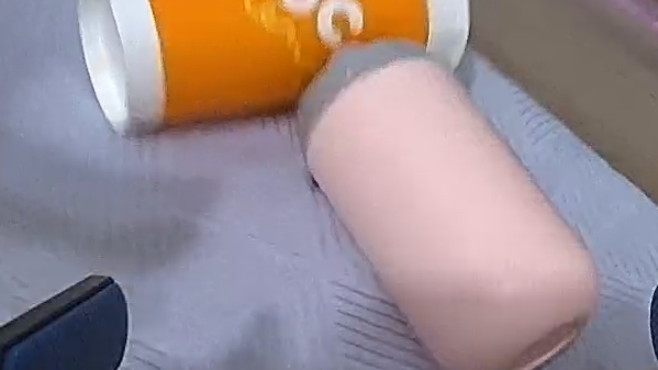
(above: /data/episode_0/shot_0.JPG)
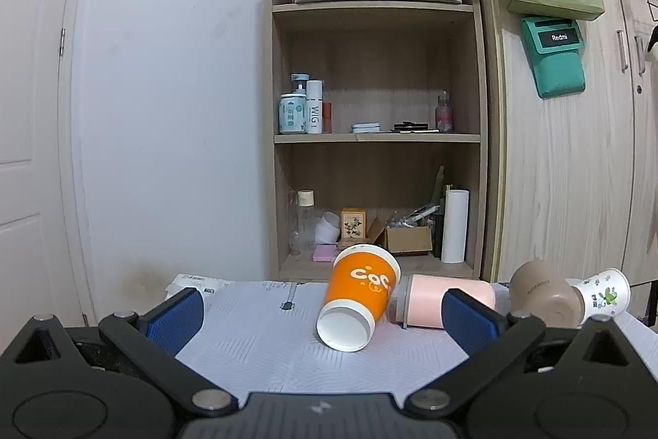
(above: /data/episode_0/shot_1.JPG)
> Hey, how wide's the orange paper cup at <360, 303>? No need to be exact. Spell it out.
seventy-two millimetres
